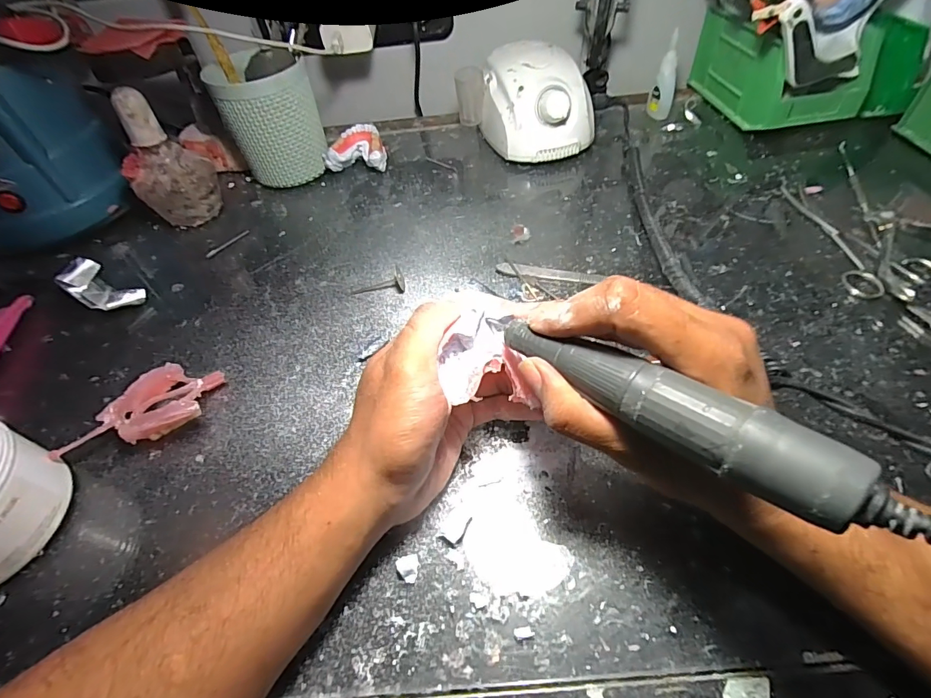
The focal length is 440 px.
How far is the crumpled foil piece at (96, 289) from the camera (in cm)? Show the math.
Endpoints: (69, 263), (142, 304)
True size: about 7.3 cm
Apparent size = sqrt((142 - 69)^2 + (304 - 263)^2) = 84 px
Distance = focal length * true size / apparent size = 440 * 7.3 / 84 = 38.2 cm
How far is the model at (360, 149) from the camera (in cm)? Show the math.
Endpoints: (323, 155), (387, 156)
True size: about 7.2 cm
Apparent size = sqrt((387 - 323)^2 + (156 - 155)^2) = 64 px
Distance = focal length * true size / apparent size = 440 * 7.2 / 64 = 49.5 cm
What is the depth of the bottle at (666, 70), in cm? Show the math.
Endpoints: (678, 28), (655, 120)
True size: about 10.8 cm
Apparent size = sqrt((678 - 655)^2 + (120 - 28)^2) = 95 px
Distance = focal length * true size / apparent size = 440 * 10.8 / 95 = 50.0 cm
